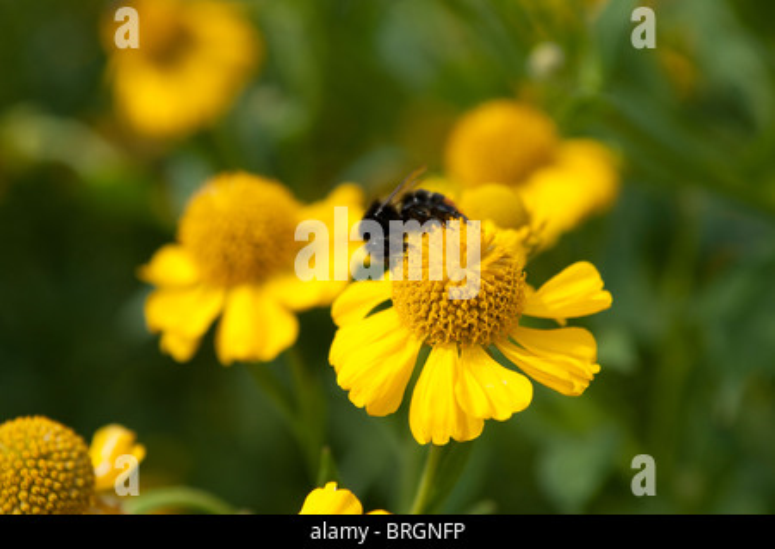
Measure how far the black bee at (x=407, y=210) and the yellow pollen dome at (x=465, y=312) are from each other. 2.6 cm.
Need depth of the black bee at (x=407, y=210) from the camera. 20.4 cm.
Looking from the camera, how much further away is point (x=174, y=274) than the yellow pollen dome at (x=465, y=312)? 5.0 cm.
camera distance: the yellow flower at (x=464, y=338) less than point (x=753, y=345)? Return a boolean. True
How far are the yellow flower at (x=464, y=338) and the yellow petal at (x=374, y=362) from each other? 1.3 cm.
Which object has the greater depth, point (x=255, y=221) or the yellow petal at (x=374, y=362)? Point (x=255, y=221).
